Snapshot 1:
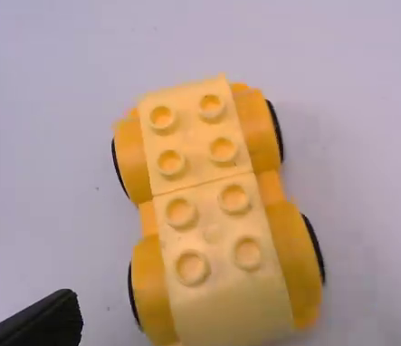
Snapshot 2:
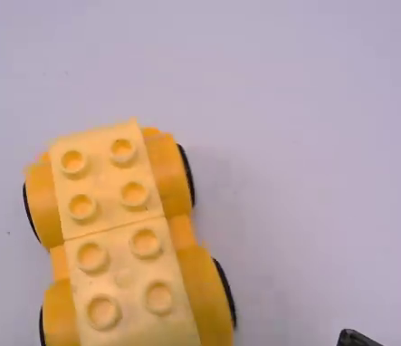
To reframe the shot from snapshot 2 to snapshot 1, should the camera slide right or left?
left

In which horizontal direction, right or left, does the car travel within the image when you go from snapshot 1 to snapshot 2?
left

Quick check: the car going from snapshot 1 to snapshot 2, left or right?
left

